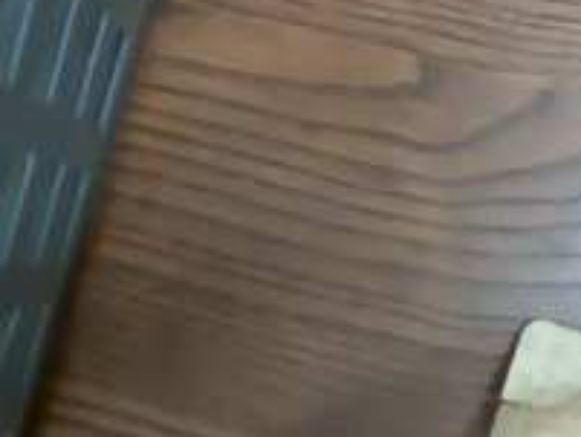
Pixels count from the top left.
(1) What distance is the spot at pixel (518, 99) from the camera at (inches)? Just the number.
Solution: 10.9
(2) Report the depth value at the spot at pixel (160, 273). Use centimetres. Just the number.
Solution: 29.2
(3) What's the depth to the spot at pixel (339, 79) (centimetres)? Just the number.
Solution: 28.7
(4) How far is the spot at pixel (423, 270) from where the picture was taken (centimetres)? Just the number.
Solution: 27.8
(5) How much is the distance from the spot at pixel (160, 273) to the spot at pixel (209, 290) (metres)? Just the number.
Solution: 0.017
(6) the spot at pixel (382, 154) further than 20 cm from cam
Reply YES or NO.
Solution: YES.
